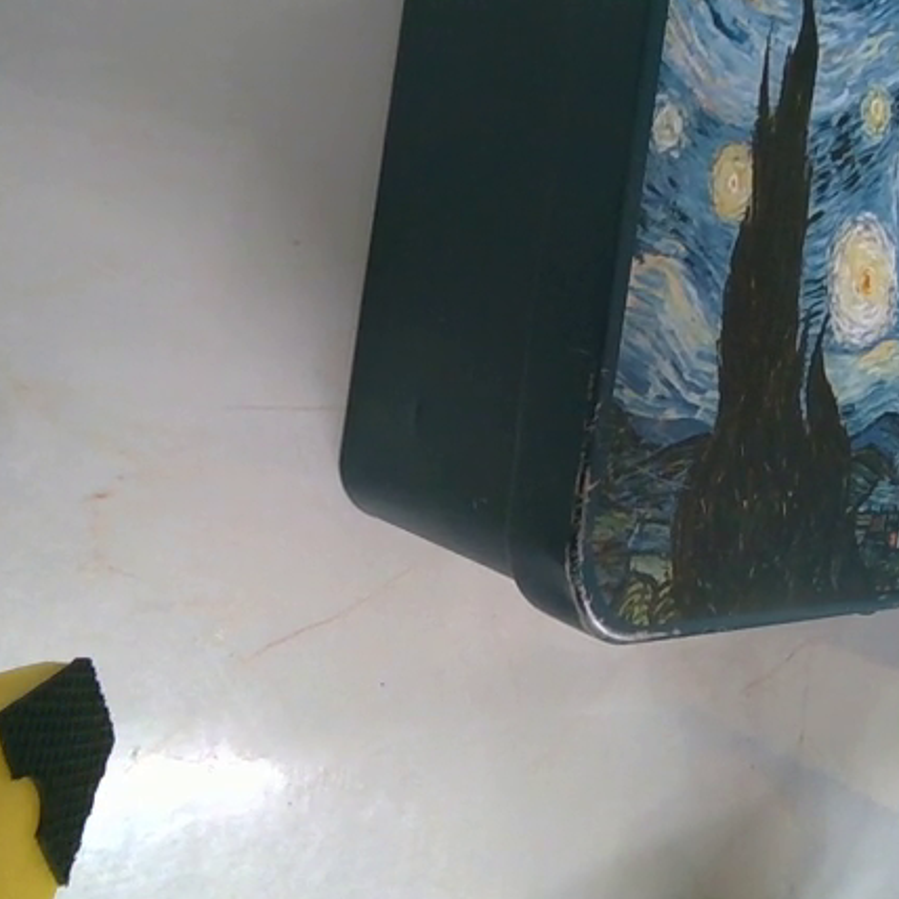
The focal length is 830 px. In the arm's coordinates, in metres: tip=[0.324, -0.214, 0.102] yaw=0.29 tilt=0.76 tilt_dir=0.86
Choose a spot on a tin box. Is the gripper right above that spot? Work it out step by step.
Tin box: pixel (748, 248)
Going straight down, the gripper lands at: (241, 547)
Error right in the picture ~ 0.051 m
Error up in the picture ~ 0.053 m
Picture right, in the arm's axes = (cos(yaw), sin(yaw)) = (cos(0.29), sin(0.29)) = (0.958, 0.286)
Picture up, in the arm's axes = (-sin(yaw), cos(yaw)) = (-0.286, 0.958)
Move = error right * picture right + error up * picture up = 0.051 * (0.958, 0.286) + 0.053 * (-0.286, 0.958) = (0.034, 0.065) m
Target = tip + move = (0.324, -0.214) + (0.034, 0.065) = (0.358, -0.149) m
Length of the move = sqrt(0.034**2 + 0.065**2) = 0.073 m
Lined up (within 0.02 m)? 0.073 >= 0.02, so no
